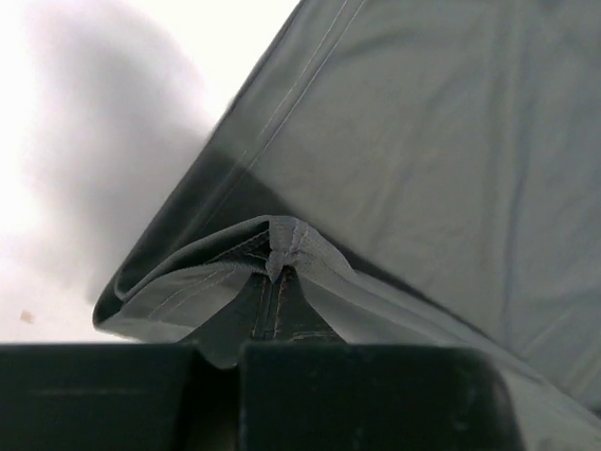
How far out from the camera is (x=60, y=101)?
6.28 inches

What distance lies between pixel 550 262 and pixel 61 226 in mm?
273

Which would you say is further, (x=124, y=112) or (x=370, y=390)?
(x=124, y=112)

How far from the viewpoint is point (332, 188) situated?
0.20m

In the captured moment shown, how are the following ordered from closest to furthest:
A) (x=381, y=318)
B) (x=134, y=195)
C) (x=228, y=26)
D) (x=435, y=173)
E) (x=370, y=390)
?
(x=370, y=390)
(x=228, y=26)
(x=134, y=195)
(x=435, y=173)
(x=381, y=318)

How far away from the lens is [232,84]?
169 millimetres

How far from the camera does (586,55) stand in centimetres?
19.8

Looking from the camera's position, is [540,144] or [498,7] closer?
[498,7]

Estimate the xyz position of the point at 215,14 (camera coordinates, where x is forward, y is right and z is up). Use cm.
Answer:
(15.6, -3.2, 8.0)

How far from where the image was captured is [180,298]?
20.6cm

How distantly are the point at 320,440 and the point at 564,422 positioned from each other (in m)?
0.39

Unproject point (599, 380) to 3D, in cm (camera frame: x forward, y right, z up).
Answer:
(30.5, 21.9, -11.4)

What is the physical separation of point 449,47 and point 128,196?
155 mm

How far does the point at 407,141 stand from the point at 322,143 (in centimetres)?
4.2

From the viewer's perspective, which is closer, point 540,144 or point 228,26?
point 228,26

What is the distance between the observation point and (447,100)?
19.3 cm

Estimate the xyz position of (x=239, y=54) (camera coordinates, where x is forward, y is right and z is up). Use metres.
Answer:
(0.164, -0.024, 0.068)

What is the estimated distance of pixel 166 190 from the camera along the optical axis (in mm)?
185

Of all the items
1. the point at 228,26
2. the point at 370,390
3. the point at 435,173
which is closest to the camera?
the point at 370,390

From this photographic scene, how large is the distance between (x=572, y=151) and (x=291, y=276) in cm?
18.6

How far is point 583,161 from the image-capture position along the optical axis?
0.752ft

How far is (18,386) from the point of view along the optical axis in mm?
32

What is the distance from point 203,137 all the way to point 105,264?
79 mm
